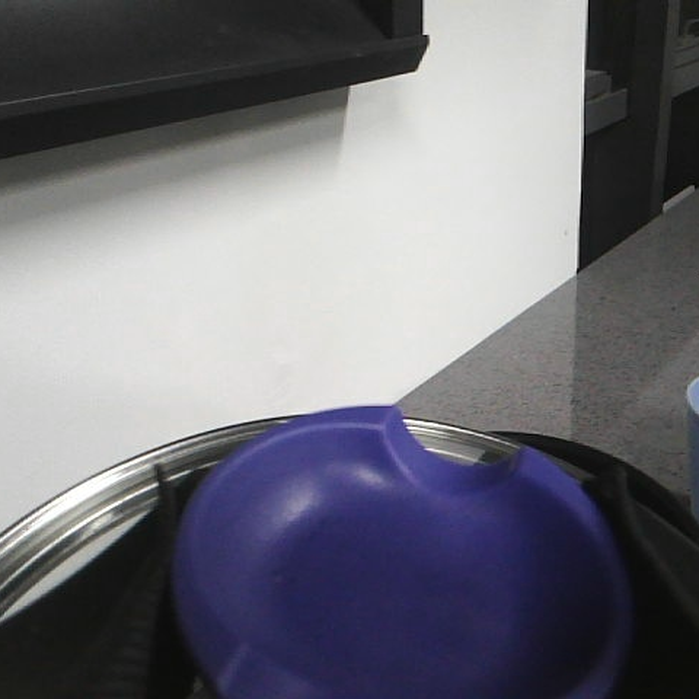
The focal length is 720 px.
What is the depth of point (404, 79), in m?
0.580
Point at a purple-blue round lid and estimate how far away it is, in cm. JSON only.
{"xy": [353, 564], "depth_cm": 9.0}
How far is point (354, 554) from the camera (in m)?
0.091
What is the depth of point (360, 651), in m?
0.080
